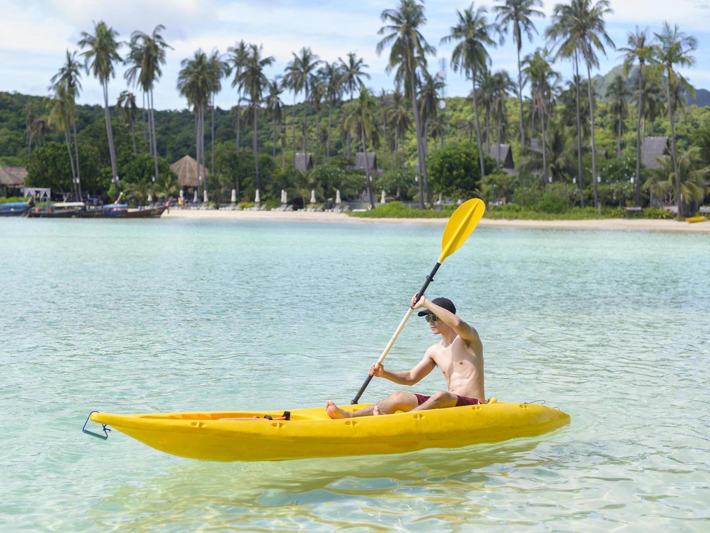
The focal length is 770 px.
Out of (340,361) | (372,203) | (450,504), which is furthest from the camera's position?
(372,203)

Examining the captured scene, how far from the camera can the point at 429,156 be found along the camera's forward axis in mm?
61266

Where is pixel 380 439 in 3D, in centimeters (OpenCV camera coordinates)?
(18, 124, 557)

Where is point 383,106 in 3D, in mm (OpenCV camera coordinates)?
(2722, -15433, 74523)

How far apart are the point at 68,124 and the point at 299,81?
20.5 meters

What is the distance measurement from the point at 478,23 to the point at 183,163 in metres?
32.7

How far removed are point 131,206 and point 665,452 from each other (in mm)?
62965

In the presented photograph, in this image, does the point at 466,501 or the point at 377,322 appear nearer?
the point at 466,501

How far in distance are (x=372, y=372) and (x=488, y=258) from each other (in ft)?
63.9

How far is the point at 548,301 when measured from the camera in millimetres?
15139

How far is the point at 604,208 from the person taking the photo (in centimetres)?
4831

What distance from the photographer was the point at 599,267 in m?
22.1

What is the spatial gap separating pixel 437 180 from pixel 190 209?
2033 centimetres

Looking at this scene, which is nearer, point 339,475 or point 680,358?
point 339,475

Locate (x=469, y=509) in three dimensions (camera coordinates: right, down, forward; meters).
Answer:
(0.76, 1.61, 5.14)

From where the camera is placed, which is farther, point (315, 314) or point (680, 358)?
point (315, 314)

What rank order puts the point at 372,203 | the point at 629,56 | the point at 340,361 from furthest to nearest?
the point at 372,203 > the point at 629,56 > the point at 340,361

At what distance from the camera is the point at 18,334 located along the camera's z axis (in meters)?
10.9

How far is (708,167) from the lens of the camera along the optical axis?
143ft

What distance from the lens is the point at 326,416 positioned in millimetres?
5706

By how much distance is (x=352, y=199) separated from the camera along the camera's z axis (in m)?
68.8

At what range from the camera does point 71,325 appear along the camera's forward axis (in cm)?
1182

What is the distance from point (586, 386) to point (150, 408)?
4588mm
